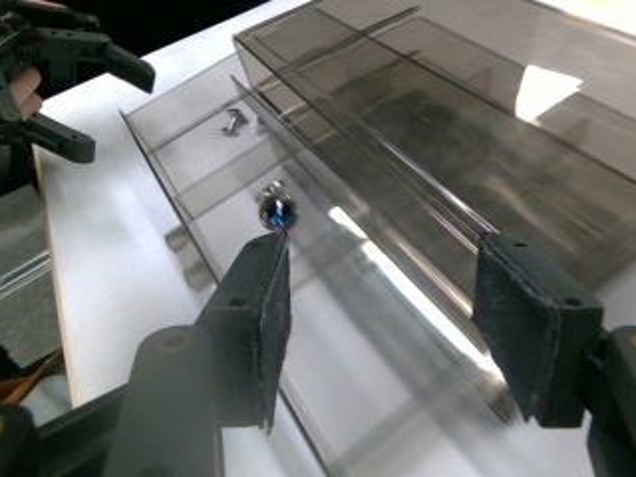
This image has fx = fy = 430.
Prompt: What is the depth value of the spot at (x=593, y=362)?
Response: 6.7 cm

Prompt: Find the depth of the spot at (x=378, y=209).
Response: 27.8 cm

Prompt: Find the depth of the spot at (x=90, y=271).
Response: 31.4 cm

